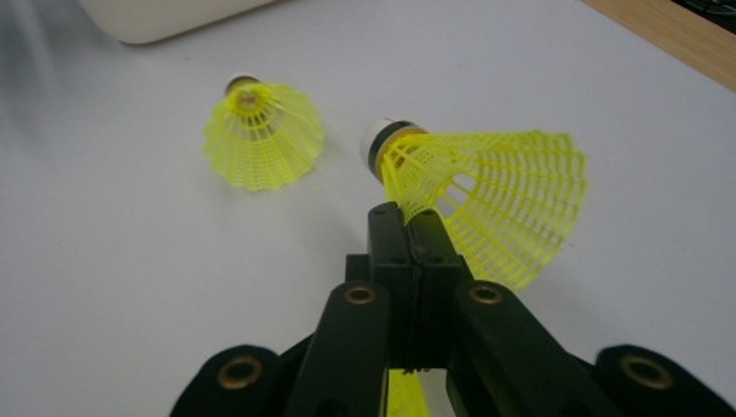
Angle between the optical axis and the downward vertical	29 deg
